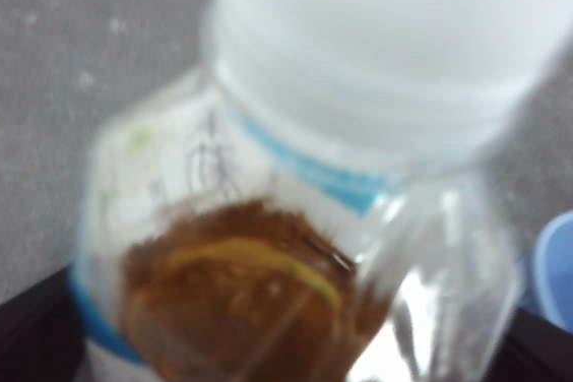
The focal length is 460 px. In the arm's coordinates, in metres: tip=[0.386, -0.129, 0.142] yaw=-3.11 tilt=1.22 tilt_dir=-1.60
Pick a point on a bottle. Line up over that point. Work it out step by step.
Bottle: pixel (257, 292)
Spot straight below the gripper: (237, 340)
Gap right in the image ≈ 0.008 m
Gap up in the image ≈ 0.026 m
Image right, in the arm's axes = (cos(yaw), sin(yaw)) = (cos(-3.11), sin(-3.11)) = (-1.000, -0.032)
Image up, in the arm's axes = (-sin(yaw), cos(yaw)) = (0.032, -1.000)
Move = gap right * image right + gap up * image up = 0.008 * (-1.000, -0.032) + 0.026 * (0.032, -1.000) = (-0.007, -0.026) m
New position = tip + move = (0.386, -0.129) + (-0.007, -0.026) = (0.379, -0.155) m
Distance to move = sqrt((-0.007)^2 + (-0.026)^2) = 0.027 m
Already lined up (within 0.02 m)? 0.027 >= 0.02, so no
